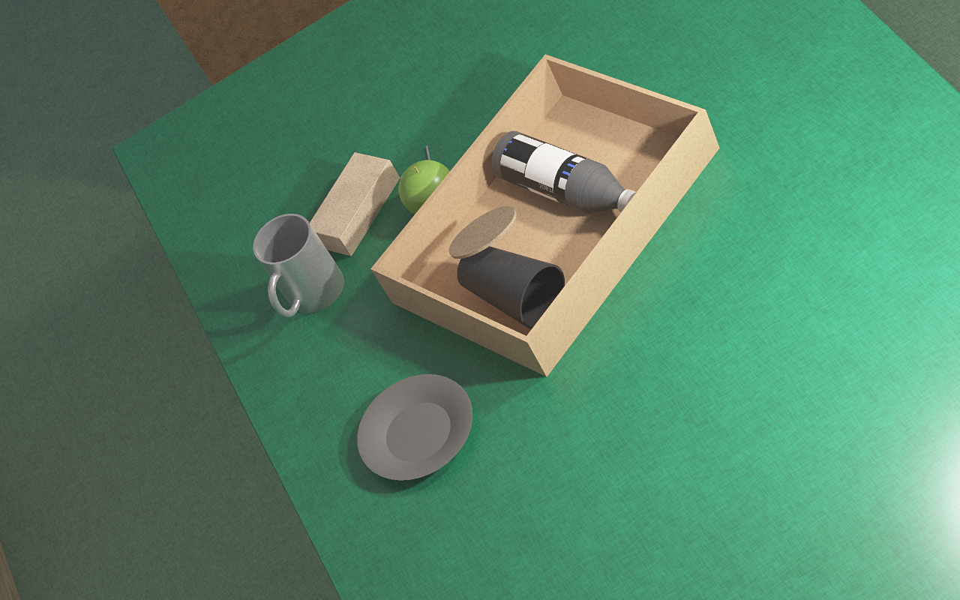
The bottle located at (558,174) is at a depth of 2.3 m.
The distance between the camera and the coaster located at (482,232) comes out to 2.3 m.
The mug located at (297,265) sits 2.3 m from the camera.
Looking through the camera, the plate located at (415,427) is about 2.2 m away.
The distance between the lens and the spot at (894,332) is 2.1 m.
